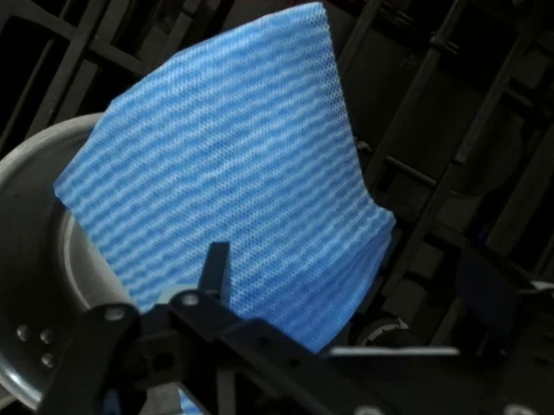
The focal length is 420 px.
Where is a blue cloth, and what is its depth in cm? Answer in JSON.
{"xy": [214, 160], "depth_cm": 18.5}
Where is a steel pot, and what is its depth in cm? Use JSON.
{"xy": [35, 275], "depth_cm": 23.8}
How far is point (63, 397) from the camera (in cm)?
8.2
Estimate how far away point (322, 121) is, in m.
0.205
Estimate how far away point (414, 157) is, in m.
0.317
